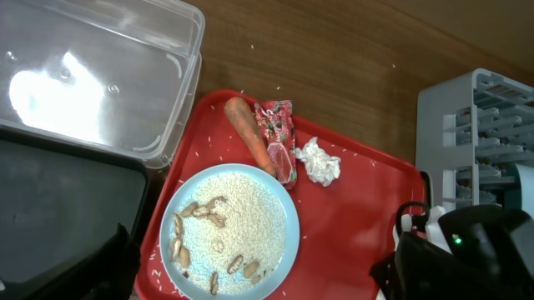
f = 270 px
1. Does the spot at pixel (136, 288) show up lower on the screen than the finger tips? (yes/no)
yes
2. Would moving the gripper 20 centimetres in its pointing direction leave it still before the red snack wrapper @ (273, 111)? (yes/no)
yes
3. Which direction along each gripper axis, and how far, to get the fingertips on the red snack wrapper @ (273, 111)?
0.8 centimetres right / 5.1 centimetres down / 31.4 centimetres forward
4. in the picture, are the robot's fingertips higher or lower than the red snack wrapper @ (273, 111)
lower
